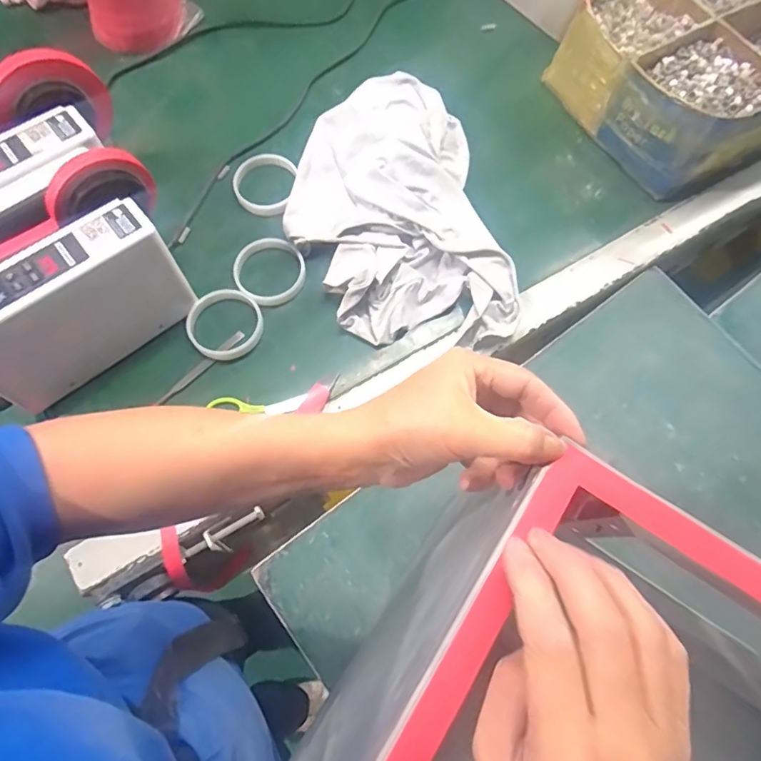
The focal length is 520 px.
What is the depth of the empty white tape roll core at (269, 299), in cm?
61.6
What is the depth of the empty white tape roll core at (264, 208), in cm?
65.7
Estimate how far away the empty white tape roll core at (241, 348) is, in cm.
59.3
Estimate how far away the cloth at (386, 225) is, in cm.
63.0
